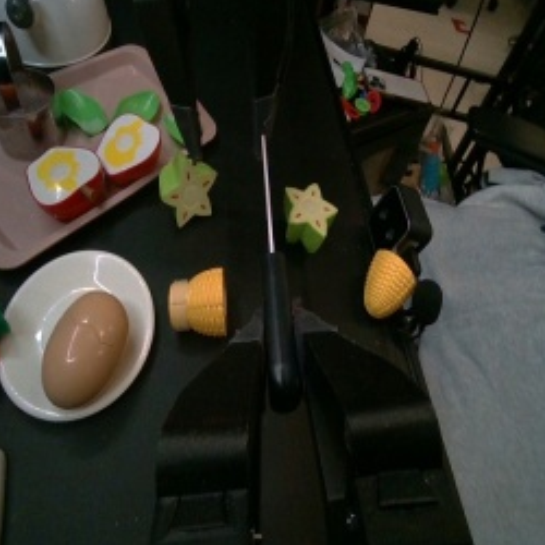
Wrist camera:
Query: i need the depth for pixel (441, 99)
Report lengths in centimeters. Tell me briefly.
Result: Around 173.8 cm.
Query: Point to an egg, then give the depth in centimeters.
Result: (81, 341), 20.8 cm
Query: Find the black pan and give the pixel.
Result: I'd need a view that shows the black pan, and this one doesn't.
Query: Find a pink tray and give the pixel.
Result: (25, 229)
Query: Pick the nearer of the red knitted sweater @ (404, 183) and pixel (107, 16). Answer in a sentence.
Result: I don't see a red knitted sweater.
